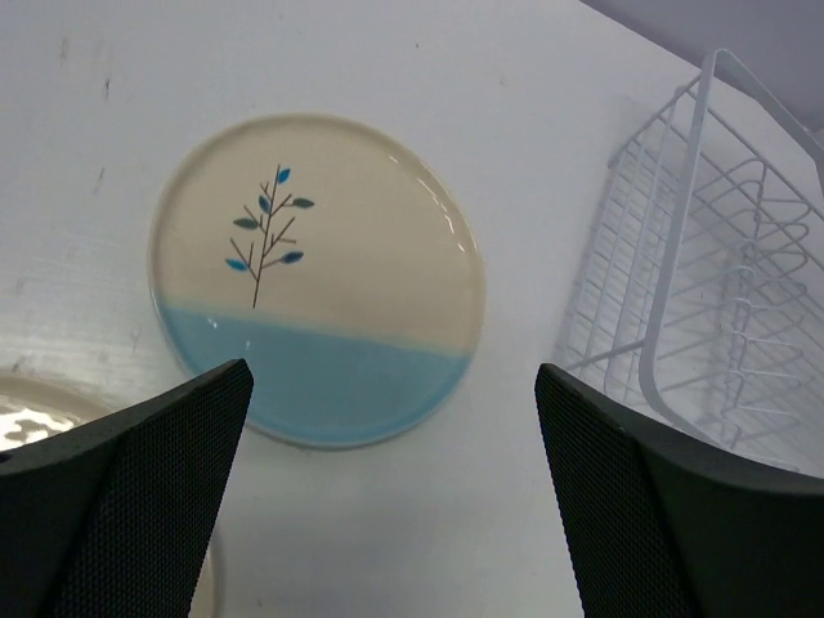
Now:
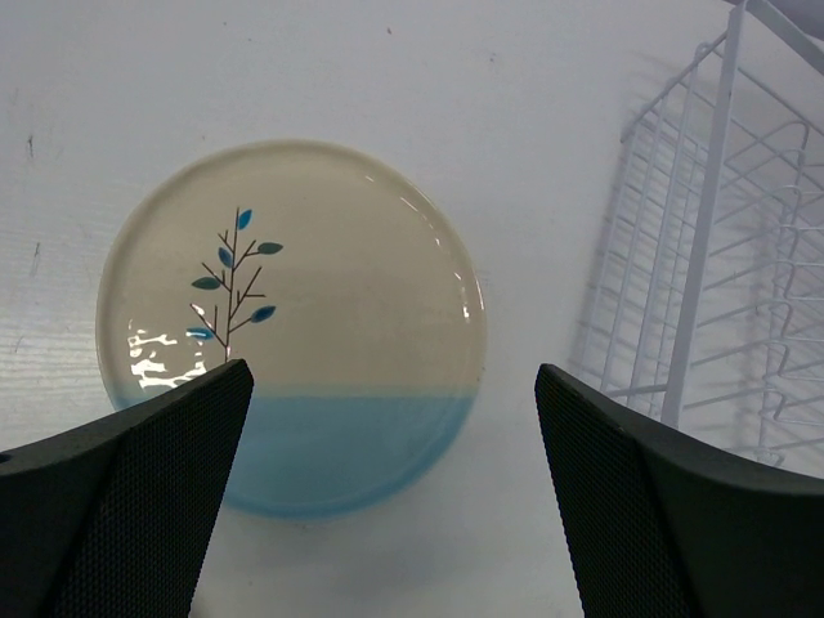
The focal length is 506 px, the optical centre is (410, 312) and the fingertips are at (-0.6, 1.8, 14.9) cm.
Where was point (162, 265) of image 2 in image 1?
[209, 203]
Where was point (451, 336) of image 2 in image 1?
[453, 303]
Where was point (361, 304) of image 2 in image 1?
[377, 263]
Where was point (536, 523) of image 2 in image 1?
[520, 481]
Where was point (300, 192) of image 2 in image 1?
[333, 161]
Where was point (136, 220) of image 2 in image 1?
[191, 161]
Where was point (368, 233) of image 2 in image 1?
[388, 204]
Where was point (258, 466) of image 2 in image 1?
[273, 387]
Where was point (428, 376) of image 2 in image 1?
[431, 334]
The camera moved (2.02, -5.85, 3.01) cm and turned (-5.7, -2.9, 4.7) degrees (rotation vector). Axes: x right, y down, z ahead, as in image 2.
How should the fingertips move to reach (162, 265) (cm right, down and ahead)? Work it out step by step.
Same point in image 1: (209, 203)
Lens distortion: small
Corrected for the turn = (209, 203) rotated by (5.7, 2.9, -4.7) degrees = (223, 168)
Shift in y = 168 - 265 = -97 px
Pixels from centre = 168 - 312 = -144 px
Depth = (focal length · move down - pixels from centre · move ahead) / shift = (506 · (-5.85) - (-144) · 3.01) / (-97) = (-2960.1 - (-433.44)) / (-97) = -2526.66 / (-97) = 26.0 cm
Right of the camera = (x - centre x) · depth / focal length = (162 - 410) · 26.0 / 506 = -12.7 cm
Down from the camera = (y - centre y) · depth / focal length = (265 - 312) · 26.0 / 506 = -2.4 cm
Offset = (right, down, depth) - fingertips = (-12.7, -2.4, 26.0) - (-0.6, 1.8, 14.9) = (-12.1, -4.2, 11.1) cm
Between the fingers? no
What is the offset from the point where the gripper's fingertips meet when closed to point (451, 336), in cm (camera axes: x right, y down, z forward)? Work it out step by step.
Same point in image 1: (453, 303)
Lens distortion: small
Corrected for the turn = (453, 303) rotated by (5.7, 2.9, -4.7) degrees = (476, 248)
Shift in y = 248 - 336 = -88 px
Pixels from centre = 248 - 312 = -64 px
Depth = (focal length · move down - pixels from centre · move ahead) / shift = (506 · (-5.85) - (-64) · 3.01) / (-88) = (-2960.1 - (-192.64)) / (-88) = -2767.46 / (-88) = 31.4 cm
Right of the camera = (x - centre x) · depth / focal length = (451 - 410) · 31.4 / 506 = 2.5 cm
Down from the camera = (y - centre y) · depth / focal length = (336 - 312) · 31.4 / 506 = 1.5 cm
Offset = (right, down, depth) - fingertips = (2.5, 1.5, 31.4) - (-0.6, 1.8, 14.9) = (3.1, -0.3, 16.5) cm
Between the fingers? no
